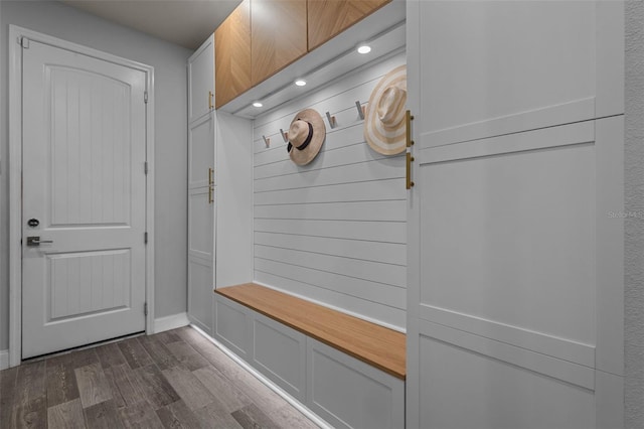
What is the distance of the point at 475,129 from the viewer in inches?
43.4

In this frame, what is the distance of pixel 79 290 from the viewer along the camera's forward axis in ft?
8.86

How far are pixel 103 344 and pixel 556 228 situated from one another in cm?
333

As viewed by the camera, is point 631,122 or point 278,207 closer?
point 631,122

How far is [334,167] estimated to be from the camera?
7.24 ft

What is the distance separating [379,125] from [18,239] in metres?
2.74

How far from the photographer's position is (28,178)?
247 cm

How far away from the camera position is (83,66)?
2.70m

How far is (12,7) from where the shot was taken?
2.42 metres

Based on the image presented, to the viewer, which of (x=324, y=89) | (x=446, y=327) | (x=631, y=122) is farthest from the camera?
(x=324, y=89)

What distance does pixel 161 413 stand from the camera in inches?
73.8

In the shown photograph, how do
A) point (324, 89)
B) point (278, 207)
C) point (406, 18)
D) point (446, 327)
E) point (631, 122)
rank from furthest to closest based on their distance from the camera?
1. point (278, 207)
2. point (324, 89)
3. point (406, 18)
4. point (446, 327)
5. point (631, 122)

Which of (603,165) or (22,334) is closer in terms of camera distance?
(603,165)

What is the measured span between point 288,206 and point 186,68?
1.92 m

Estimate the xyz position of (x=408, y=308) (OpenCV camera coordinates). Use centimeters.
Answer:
(35, 38, 132)

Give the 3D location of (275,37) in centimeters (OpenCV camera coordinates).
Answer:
(-30, -112, 207)

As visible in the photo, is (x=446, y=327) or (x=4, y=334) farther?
(x=4, y=334)

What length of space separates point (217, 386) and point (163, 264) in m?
1.45

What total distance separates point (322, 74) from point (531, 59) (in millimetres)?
1350

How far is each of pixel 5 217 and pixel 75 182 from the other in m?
0.50

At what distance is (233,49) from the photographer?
252 cm

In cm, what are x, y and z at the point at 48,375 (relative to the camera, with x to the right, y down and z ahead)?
(-192, 113, 229)

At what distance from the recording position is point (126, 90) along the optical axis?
2.90 m
